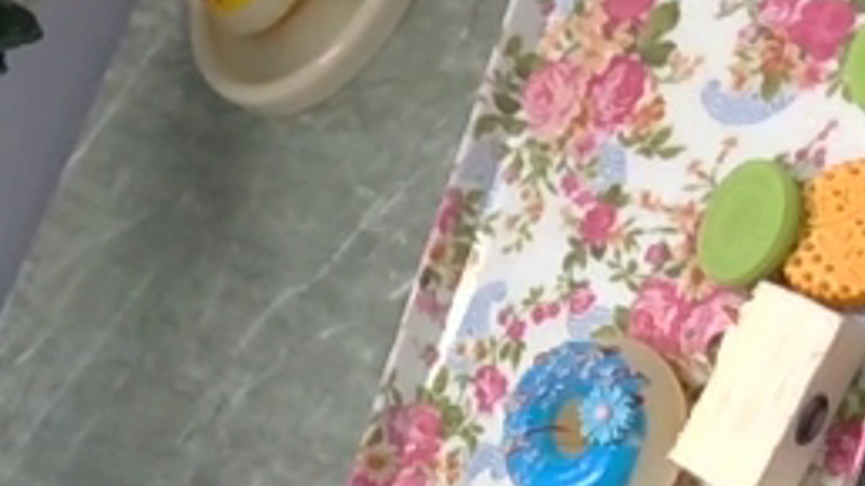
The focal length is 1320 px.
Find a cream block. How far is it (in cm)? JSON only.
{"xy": [779, 397], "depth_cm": 40.7}
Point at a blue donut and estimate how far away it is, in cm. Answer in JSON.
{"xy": [578, 430], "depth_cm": 45.1}
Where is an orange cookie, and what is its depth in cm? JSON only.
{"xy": [863, 229], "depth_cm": 41.9}
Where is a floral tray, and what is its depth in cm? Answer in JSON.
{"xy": [440, 313], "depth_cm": 54.3}
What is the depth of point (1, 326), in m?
0.783
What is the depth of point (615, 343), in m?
0.460
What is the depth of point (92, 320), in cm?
72.0
